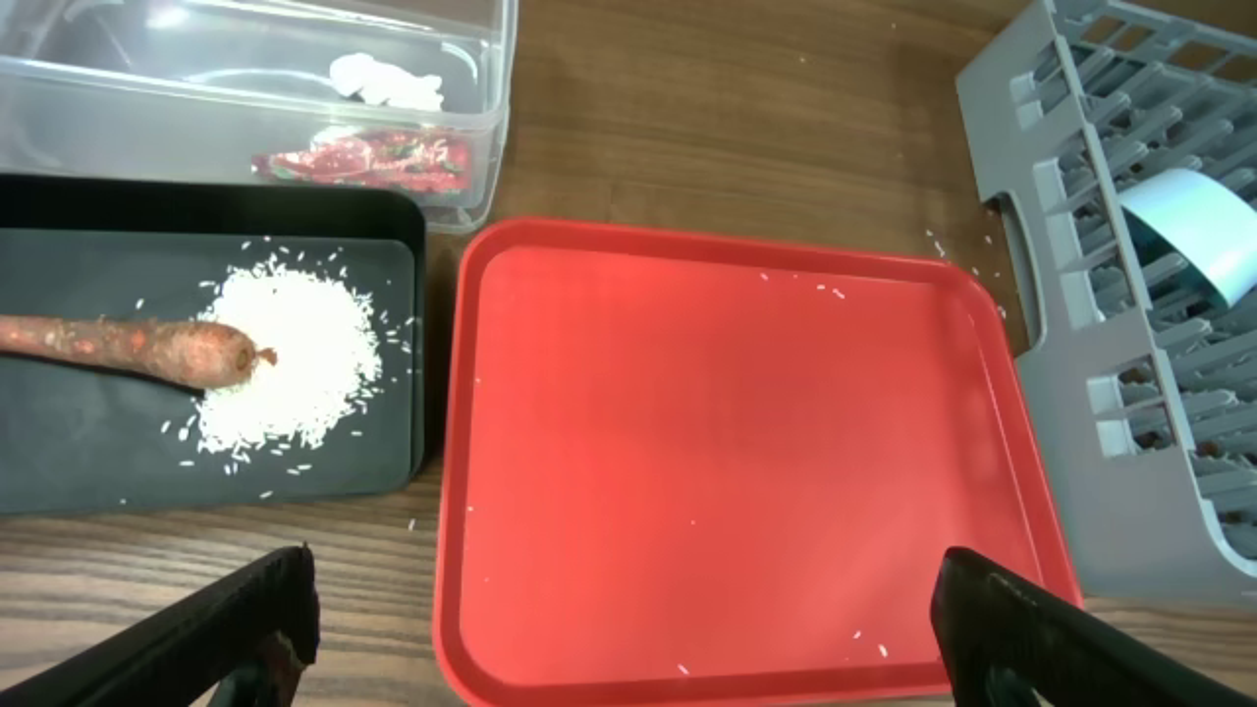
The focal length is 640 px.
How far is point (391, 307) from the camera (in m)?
0.40
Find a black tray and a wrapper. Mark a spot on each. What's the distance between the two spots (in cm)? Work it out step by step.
Black tray: at (99, 442), depth ≈ 33.4 cm
Wrapper: at (364, 158), depth ≈ 37.1 cm
Gap in the image plane ≈ 20.5 cm
Depth gap = 37.1 - 33.4 = 3.7 cm
Total distance = sqrt(gap in the image plane^2 + depth gap^2) = sqrt(20.5^2 + 3.7^2) = 20.8 cm
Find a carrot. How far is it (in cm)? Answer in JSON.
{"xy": [138, 346], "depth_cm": 33.1}
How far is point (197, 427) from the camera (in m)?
0.35
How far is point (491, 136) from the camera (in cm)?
37.4
